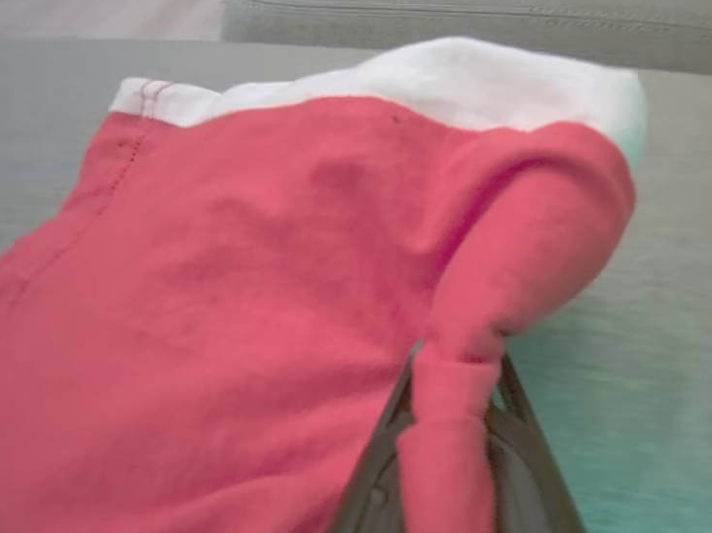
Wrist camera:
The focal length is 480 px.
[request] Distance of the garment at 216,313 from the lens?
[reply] 0.117 m
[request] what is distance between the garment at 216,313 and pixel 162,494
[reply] 0.039 m
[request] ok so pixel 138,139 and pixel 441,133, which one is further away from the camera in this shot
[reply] Pixel 138,139
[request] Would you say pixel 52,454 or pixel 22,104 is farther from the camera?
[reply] Pixel 22,104
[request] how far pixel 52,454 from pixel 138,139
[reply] 0.103 m
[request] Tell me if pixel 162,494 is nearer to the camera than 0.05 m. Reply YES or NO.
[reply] NO
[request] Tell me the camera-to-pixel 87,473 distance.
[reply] 0.098 m
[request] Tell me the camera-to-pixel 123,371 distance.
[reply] 0.112 m
